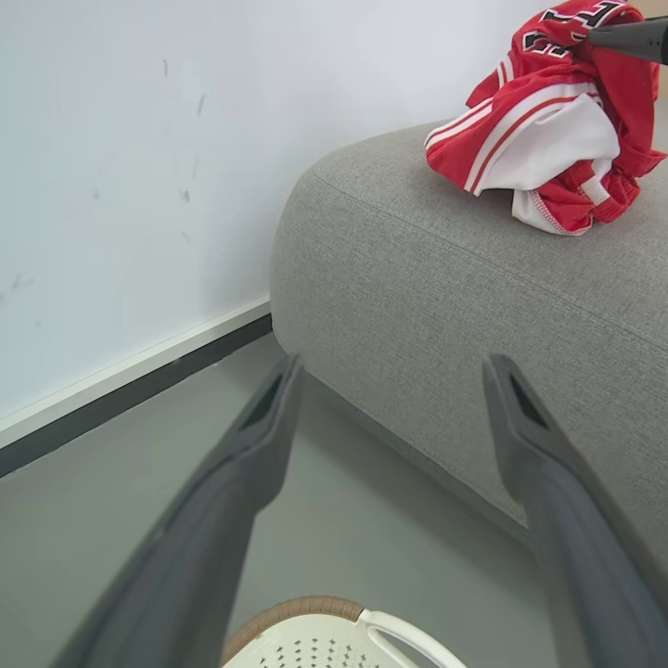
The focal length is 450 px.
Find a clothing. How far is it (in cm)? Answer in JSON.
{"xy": [547, 140], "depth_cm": 32.9}
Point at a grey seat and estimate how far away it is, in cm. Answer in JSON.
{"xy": [584, 324], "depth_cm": 33.5}
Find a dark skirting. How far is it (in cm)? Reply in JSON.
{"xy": [28, 446], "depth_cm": 47.1}
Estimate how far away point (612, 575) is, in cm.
7.0
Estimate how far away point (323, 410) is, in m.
0.616
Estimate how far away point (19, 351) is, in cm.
42.4
